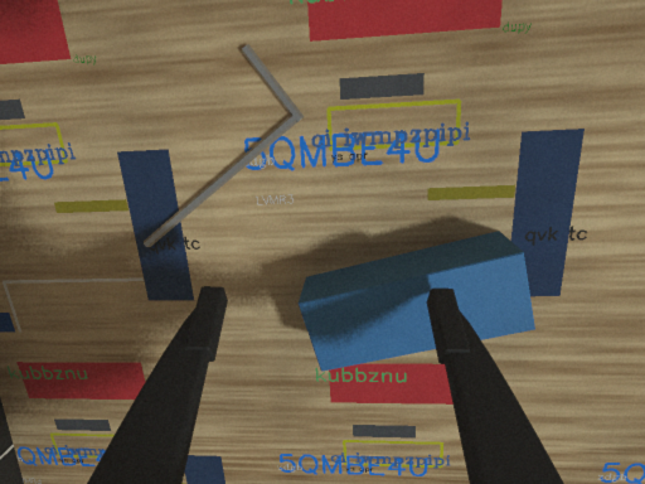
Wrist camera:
Between the block at (397, 295) and the spot at (486, 29), how far is it, in mm?
Answer: Between the spot at (486, 29) and the block at (397, 295), the distance is 97 mm.
The block at (397, 295) — depth, in mm?
Answer: Measured from the camera, the block at (397, 295) is 143 mm away.
How far would I have to move to get from the spot at (242, 120) to the hex key at (247, 156) in a straight line, in mm?
Answer: The distance from the spot at (242, 120) to the hex key at (247, 156) is 14 mm.
What's the distance to the hex key at (247, 156) from the camera position, in mm?
Answer: The camera is separated from the hex key at (247, 156) by 154 mm.
For my depth test, please say which of the spot at (486, 29) and the spot at (160, 132) is the farther object.
Answer: From the camera's viewpoint, the farther of the spot at (486, 29) and the spot at (160, 132) is the spot at (160, 132).
